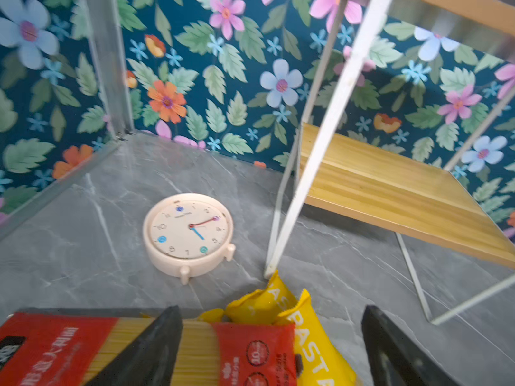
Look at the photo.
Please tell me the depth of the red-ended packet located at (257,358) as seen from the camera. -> approx. 0.198 m
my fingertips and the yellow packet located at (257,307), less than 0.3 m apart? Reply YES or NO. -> YES
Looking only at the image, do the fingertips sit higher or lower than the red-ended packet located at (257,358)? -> higher
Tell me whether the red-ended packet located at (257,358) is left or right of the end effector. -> left
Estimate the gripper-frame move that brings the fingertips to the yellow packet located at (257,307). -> 0.018 m left, 0.153 m down and 0.123 m forward
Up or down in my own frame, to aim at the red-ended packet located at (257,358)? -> down
